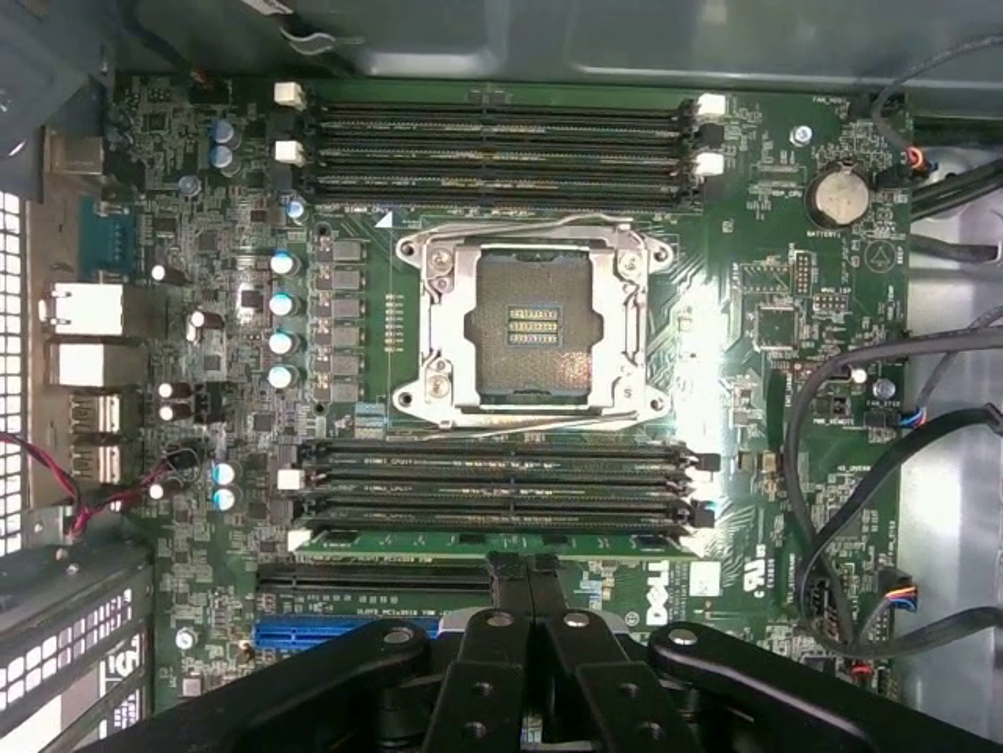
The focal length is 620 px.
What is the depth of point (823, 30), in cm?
19.2
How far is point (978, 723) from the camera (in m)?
0.25
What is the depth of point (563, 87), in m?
0.23
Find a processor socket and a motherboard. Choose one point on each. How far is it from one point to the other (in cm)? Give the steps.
Processor socket: at (535, 306), depth: about 23.0 cm
Motherboard: at (444, 325), depth: about 22.5 cm
Offset in the image plane: about 3.4 cm
Depth offset = 23.0 - 22.5 = 0.5 cm
Total distance = sqrt(offset in the image plane^2 + depth offset^2) = sqrt(3.4^2 + 0.5^2) = 3.4 cm
